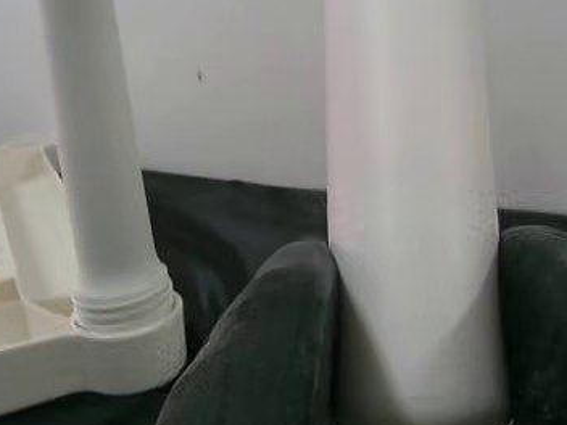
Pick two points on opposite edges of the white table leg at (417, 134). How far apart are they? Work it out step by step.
Physical span ≈ 2.4 cm
Endpoints: (327, 139), (490, 131)
Span in the image = √((490 − 327)² + (139 − 131)²) = 163 px
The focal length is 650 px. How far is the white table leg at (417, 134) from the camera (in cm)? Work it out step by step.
Distance from the camera = focal length × physical span / span in the image = 650 × 2.4 / 163 = 9.6 cm
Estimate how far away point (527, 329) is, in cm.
7.5
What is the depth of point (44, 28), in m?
0.296
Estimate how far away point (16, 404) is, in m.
0.311
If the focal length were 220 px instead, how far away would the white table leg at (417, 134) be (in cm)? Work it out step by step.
Distance from the camera = focal length × physical span / span in the image = 220 × 2.4 / 163 = 3.2 cm
